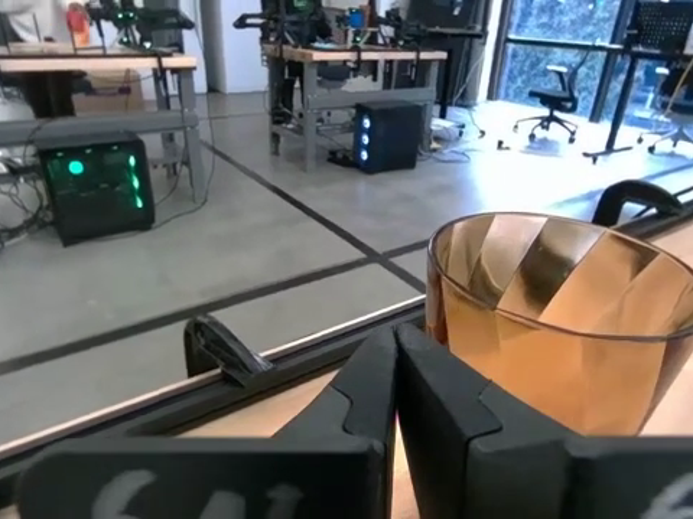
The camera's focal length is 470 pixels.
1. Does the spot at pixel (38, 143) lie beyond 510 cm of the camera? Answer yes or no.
no
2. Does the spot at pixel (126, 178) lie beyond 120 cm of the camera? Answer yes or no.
yes
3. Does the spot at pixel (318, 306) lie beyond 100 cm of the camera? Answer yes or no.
yes
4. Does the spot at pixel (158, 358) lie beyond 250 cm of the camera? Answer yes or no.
no
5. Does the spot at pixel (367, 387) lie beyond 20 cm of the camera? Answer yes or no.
no
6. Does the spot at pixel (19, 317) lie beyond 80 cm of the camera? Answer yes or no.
yes
